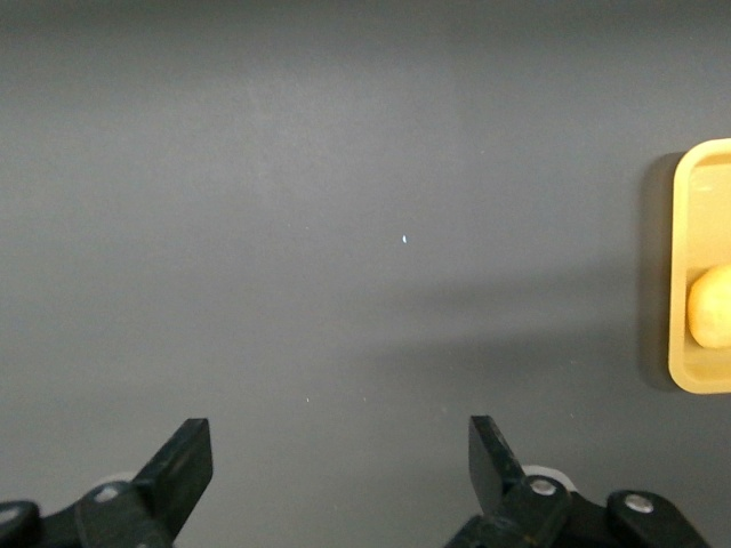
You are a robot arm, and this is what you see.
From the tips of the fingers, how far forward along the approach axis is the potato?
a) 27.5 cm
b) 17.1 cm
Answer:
a
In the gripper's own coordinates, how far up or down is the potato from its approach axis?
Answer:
Up by 1.8 cm.
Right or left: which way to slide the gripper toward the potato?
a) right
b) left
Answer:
a
